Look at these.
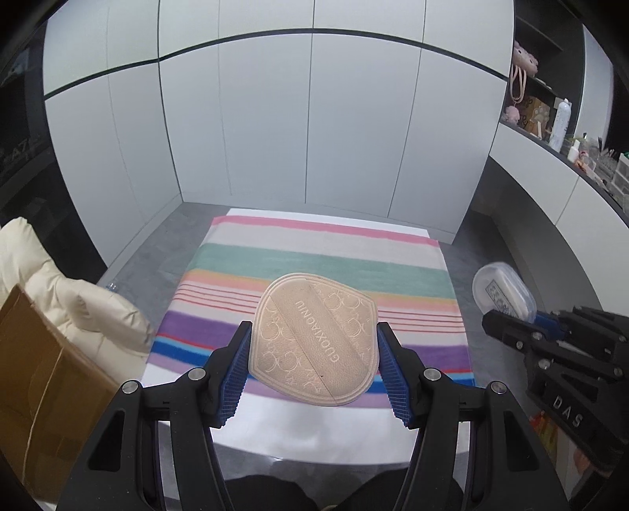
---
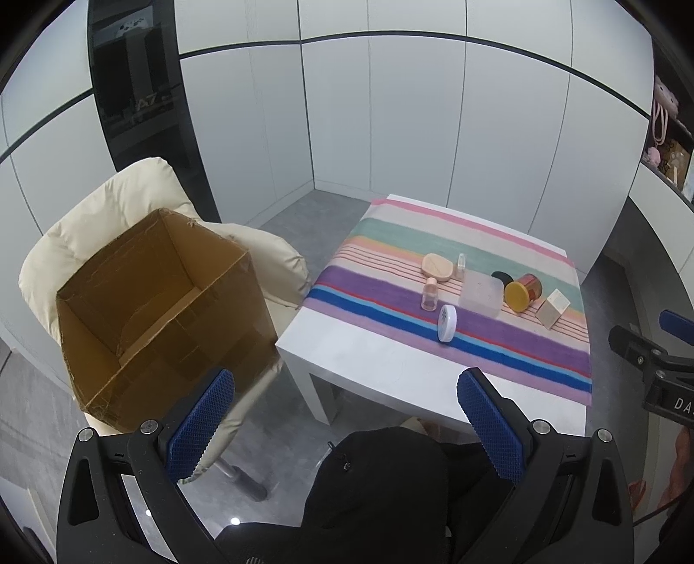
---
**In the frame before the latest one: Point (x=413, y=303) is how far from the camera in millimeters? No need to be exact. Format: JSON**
{"value_mm": 433}

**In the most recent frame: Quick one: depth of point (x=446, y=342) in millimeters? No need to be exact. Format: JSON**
{"value_mm": 397}

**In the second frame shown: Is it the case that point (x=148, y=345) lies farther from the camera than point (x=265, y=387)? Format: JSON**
{"value": false}

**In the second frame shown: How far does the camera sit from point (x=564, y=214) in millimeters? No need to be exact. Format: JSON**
{"value_mm": 917}

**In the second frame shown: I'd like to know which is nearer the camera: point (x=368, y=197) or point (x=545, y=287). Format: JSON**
{"value": "point (x=545, y=287)"}

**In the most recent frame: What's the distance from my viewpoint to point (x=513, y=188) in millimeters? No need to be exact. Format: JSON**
{"value_mm": 1019}

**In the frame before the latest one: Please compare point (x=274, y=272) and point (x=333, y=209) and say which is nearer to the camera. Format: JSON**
{"value": "point (x=274, y=272)"}

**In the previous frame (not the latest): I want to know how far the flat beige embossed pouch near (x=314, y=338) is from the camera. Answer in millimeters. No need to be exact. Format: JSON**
{"value_mm": 103}

